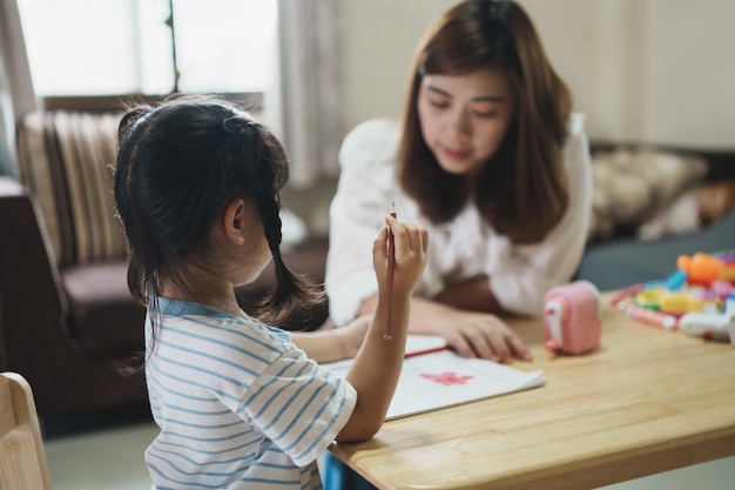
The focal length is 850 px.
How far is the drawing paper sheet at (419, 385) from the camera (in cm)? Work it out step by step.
Opposite edges: (323, 366), (543, 381)
Physical span parallel to the image plane ≈ 30.6 cm
Span in the image = √((543 - 323)² + (381 - 366)²) = 221 px
Distance from the camera = focal length × physical span / span in the image = 850 × 30.6 / 221 = 117.7 cm
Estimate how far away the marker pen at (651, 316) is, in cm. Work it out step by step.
Opposite edges: (618, 307), (677, 325)
Physical span parallel to the image plane ≈ 10.8 cm
Span in the image = √((677 - 618)² + (325 - 307)²) = 62 px
Distance from the camera = focal length × physical span / span in the image = 850 × 10.8 / 62 = 148.1 cm
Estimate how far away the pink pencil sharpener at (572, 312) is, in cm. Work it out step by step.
Opposite edges: (577, 281), (577, 354)
Physical span parallel to the image plane ≈ 11.4 cm
Span in the image = 354 - 281 = 73 px
Distance from the camera = focal length × physical span / span in the image = 850 × 11.4 / 73 = 132.7 cm
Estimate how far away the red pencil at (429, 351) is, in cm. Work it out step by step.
Opposite edges: (404, 356), (449, 346)
Physical span parallel to the image plane ≈ 7.3 cm
Span in the image = √((449 - 404)² + (356 - 346)²) = 46 px
Distance from the camera = focal length × physical span / span in the image = 850 × 7.3 / 46 = 134.9 cm
